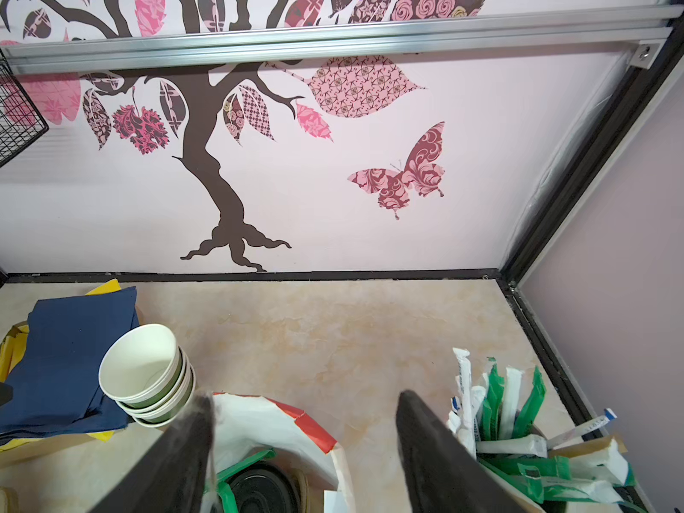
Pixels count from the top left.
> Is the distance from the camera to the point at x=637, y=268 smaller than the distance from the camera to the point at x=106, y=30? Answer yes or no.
no
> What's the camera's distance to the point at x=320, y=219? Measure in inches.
23.4
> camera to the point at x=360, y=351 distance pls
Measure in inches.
20.9
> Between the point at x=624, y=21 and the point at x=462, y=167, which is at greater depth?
point at x=462, y=167
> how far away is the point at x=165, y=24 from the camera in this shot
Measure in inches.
13.2
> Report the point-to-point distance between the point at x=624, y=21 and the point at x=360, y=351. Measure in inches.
21.1
